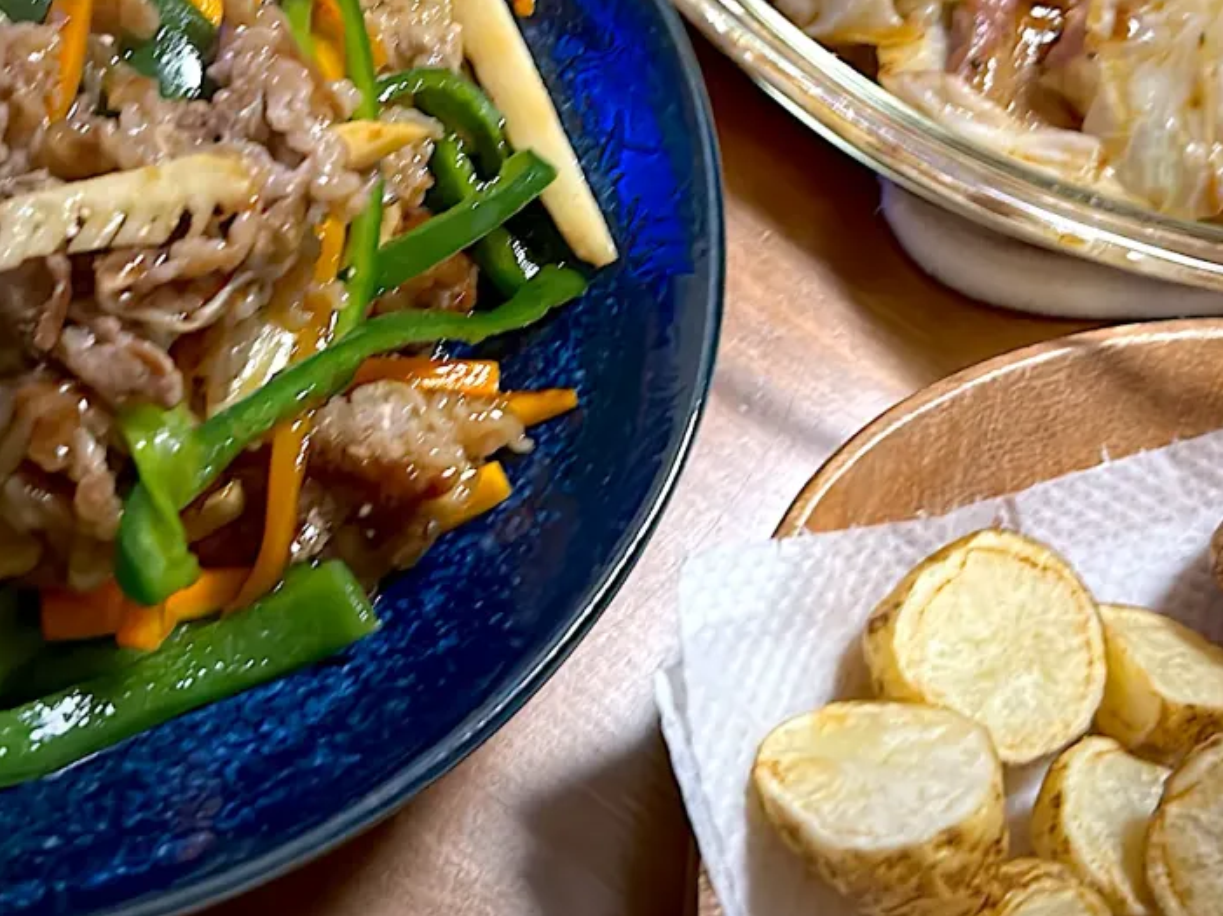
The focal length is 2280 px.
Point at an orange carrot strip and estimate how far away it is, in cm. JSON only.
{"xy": [292, 442], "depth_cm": 34.4}
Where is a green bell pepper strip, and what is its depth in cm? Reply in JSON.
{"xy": [283, 402], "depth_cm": 33.5}
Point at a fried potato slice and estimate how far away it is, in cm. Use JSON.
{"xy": [995, 642], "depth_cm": 35.2}
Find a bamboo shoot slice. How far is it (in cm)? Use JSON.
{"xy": [524, 98], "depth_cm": 39.2}
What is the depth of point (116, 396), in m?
0.319
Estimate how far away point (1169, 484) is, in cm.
40.2
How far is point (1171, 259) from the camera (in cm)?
41.8
